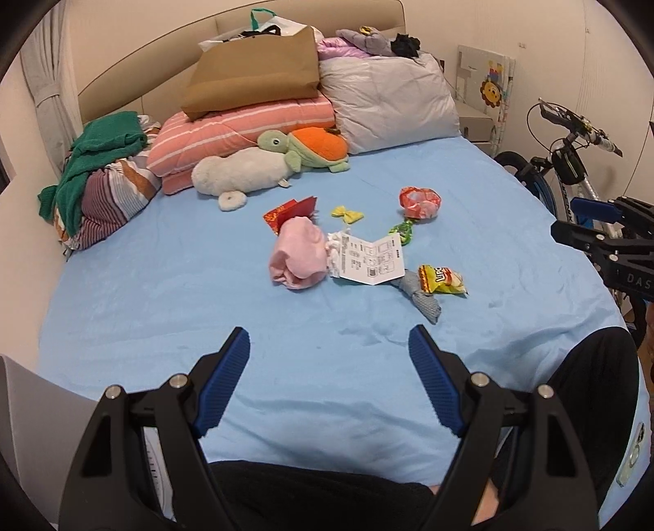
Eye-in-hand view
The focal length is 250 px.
The camera's distance to the knotted grey cloth at pixel (425,303) comes out to 37.7 cm.
The orange-and-white plastic wrapper at pixel (421,203) and the plush turtle at pixel (310,146) are 33.0 cm apart.
In the real scene, the knotted grey cloth at pixel (425,303) and the white instruction leaflet at pixel (366,262) are separated by 12.8 cm, point to point.
The z-distance from the camera to the orange-and-white plastic wrapper at pixel (421,203) is 48.7 cm.
In this photo, of the plush turtle at pixel (310,146) and the white instruction leaflet, the more distant one is the plush turtle.
